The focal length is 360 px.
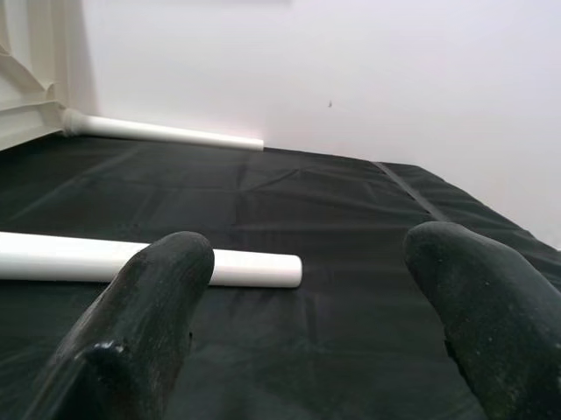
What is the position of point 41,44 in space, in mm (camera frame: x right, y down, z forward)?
(-397, -270, 589)

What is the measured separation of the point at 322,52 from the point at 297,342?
0.614 meters

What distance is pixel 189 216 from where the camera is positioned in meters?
0.358

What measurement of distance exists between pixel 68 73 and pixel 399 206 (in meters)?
0.656

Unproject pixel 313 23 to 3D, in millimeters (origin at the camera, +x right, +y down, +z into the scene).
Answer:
(65, -347, 670)

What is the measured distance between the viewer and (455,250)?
8.1 cm

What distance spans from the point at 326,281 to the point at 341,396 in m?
0.106

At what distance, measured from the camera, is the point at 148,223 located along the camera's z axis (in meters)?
0.331

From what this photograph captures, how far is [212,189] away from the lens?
1.452 feet

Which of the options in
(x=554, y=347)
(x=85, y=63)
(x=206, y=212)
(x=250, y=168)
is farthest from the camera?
(x=85, y=63)

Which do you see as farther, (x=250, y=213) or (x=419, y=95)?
(x=419, y=95)

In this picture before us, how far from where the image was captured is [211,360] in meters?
0.196

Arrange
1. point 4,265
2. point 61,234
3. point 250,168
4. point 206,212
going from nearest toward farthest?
point 4,265 < point 61,234 < point 206,212 < point 250,168

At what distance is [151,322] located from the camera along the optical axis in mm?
62

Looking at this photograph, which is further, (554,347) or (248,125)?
(248,125)

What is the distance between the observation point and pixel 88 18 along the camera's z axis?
64.9cm

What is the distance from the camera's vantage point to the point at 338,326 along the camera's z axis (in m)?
0.236

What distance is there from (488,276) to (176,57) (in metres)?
0.723

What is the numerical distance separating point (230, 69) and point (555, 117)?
0.683 metres

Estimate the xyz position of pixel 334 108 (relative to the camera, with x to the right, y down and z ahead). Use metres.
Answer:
(0.114, -0.199, 0.730)

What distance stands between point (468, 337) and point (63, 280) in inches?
9.83

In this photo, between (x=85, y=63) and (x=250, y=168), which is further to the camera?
(x=85, y=63)

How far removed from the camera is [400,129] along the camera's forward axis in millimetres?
746
